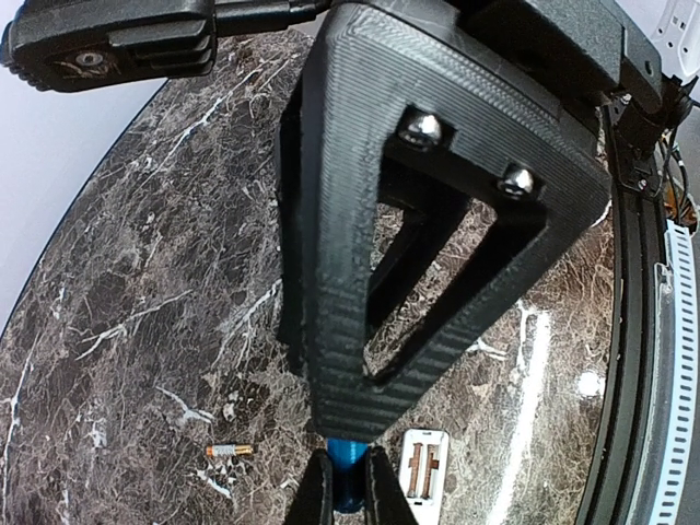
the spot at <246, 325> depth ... 13.7 inches
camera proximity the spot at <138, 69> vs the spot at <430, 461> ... The spot at <138, 69>
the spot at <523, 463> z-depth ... 10.4 inches
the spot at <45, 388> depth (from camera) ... 13.2 inches
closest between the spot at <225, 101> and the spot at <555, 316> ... The spot at <555, 316>
